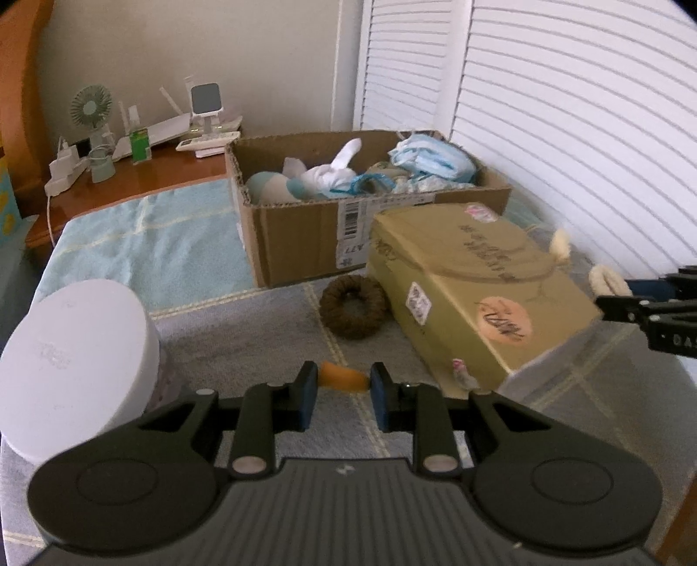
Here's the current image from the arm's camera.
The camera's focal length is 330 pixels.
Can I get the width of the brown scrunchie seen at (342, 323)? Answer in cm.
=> Approx. 4.3 centimetres
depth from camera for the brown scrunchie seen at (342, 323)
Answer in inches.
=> Approx. 7.8 inches
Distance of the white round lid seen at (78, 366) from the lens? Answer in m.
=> Approx. 0.096 metres
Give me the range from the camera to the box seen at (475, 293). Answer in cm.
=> Approx. 15.2 centimetres
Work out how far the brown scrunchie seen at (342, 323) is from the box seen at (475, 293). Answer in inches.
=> Approx. 3.2 inches
